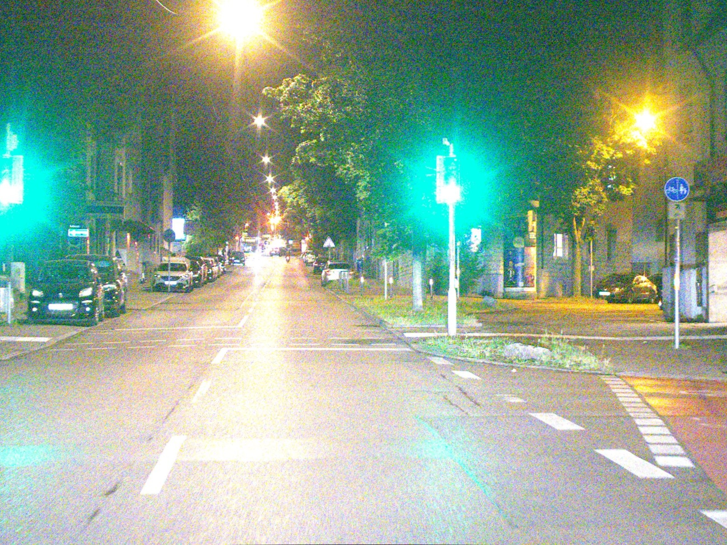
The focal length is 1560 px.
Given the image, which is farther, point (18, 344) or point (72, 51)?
point (72, 51)

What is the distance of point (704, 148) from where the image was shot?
4600 centimetres

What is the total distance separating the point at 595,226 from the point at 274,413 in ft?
185

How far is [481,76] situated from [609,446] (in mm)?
23410

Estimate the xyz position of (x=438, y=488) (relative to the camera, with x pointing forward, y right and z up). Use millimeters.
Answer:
(10494, 502, -1444)

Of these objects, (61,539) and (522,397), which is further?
(522,397)

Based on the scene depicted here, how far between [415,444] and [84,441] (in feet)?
9.14

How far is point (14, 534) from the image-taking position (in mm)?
8613

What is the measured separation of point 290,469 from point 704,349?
1685cm

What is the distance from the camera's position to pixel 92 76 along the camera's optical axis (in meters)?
58.9

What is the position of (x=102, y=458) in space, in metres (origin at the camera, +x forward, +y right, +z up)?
(11.83, -1.98, -1.41)

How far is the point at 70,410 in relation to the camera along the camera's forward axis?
15804 mm

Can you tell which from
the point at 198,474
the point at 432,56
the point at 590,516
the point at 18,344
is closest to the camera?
the point at 590,516

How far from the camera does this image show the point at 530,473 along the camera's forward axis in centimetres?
1106

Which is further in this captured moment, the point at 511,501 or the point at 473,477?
the point at 473,477

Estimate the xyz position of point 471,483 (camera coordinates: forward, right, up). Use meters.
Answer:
(10.78, 0.75, -1.45)

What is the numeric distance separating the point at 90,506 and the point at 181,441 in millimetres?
3444

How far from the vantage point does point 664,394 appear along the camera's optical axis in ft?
60.7

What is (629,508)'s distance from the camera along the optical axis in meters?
9.58

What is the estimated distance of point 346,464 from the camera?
11.7 metres

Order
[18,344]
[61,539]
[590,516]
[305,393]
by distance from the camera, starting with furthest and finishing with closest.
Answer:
[18,344]
[305,393]
[590,516]
[61,539]

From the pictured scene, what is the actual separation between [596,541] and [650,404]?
8711mm

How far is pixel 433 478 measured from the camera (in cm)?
1098
